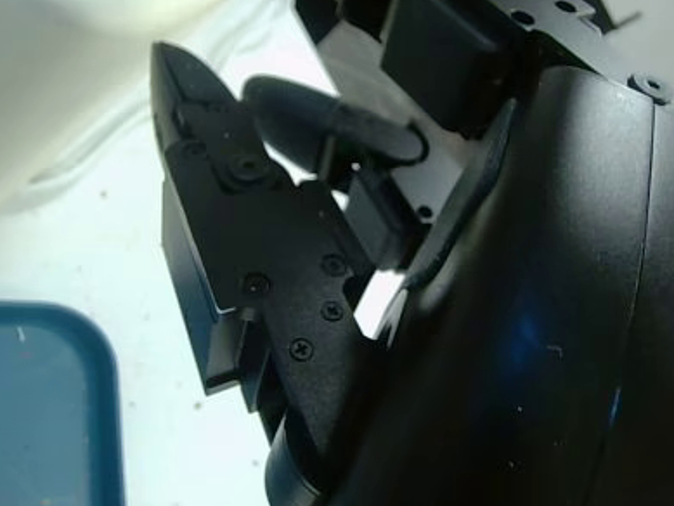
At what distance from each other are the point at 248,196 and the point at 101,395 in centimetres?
21.2

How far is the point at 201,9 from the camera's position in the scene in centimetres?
16.6

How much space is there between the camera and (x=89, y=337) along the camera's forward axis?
0.858 feet

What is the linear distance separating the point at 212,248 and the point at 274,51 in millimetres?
479

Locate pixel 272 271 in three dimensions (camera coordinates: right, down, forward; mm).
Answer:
(-9, 2, 77)

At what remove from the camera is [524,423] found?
55mm

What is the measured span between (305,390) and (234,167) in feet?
0.120

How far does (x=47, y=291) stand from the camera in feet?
0.871

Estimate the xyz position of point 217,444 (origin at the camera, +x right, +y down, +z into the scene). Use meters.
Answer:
(-0.065, 0.105, 0.312)

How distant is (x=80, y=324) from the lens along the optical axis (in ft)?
0.853

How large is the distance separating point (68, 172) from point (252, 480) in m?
0.201

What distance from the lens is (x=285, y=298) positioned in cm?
7.5

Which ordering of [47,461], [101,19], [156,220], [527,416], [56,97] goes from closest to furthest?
[527,416] < [101,19] < [56,97] < [47,461] < [156,220]

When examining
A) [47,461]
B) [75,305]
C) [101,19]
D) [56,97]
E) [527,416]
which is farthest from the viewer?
[75,305]

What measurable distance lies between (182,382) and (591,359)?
0.922ft

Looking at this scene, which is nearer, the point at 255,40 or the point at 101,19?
the point at 101,19

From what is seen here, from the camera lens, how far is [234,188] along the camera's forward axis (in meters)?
0.083

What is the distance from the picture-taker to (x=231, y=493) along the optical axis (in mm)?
309

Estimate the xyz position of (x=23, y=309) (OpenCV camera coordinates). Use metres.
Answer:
(-0.136, 0.023, 0.245)

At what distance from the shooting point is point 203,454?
0.303 m

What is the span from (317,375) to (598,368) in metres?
0.034

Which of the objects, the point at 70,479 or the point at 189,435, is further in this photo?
the point at 189,435
